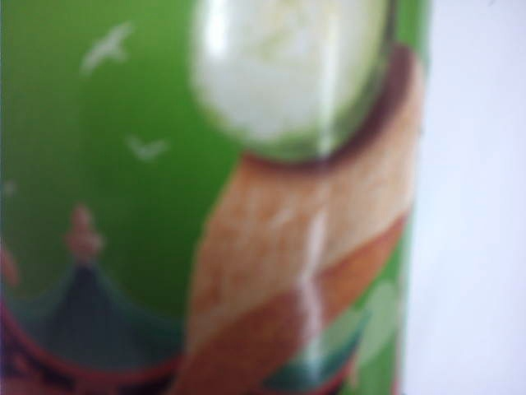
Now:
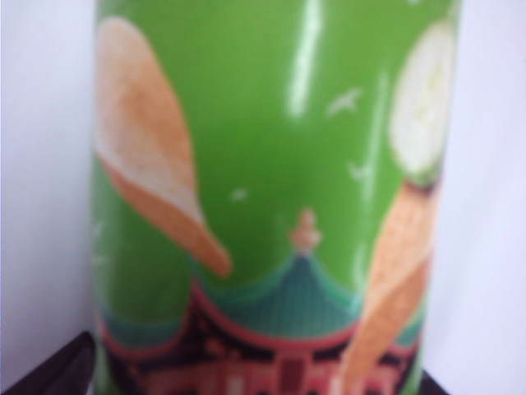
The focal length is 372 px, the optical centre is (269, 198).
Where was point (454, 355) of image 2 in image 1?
[422, 281]
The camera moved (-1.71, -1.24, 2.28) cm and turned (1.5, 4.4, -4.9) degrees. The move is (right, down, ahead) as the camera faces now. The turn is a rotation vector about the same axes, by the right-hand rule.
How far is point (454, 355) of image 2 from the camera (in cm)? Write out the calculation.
Match in image 1: (422, 281)
Lens distortion: small
With the camera's turn undone = (422, 281) rotated by (-1.5, -4.4, 4.9) degrees = (383, 300)
Shift in x = 383 − 454 = -71 px
Pixels from centre = 383 − 269 = 114 px
Depth = (focal length × move right − pixels from centre × move ahead) ÷ shift = (372 × (-1.71) − 114 × 2.28) ÷ (-71) = (-636.12 − 259.92) ÷ (-71) = -896.04 ÷ (-71) = 12.6 cm
